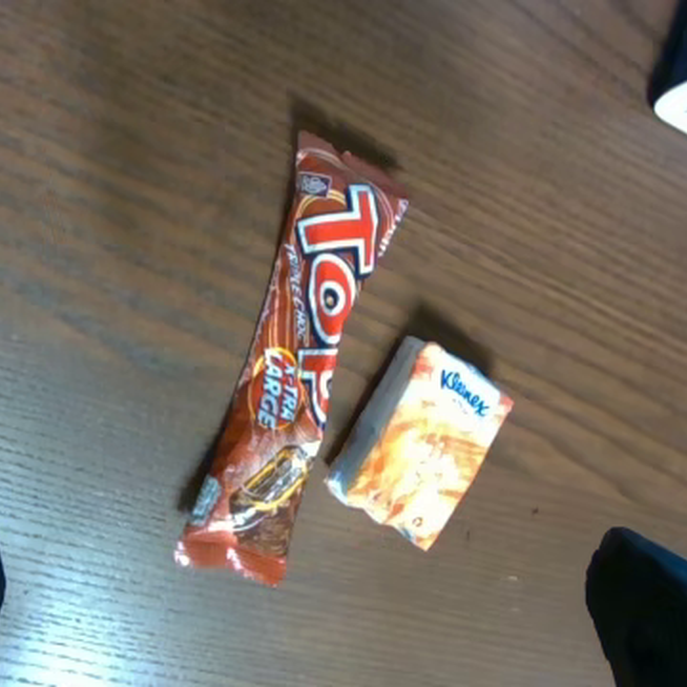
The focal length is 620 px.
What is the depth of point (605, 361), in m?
0.309
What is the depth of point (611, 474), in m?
0.320
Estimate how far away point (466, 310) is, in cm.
28.3
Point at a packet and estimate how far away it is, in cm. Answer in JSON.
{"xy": [348, 208], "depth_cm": 22.3}
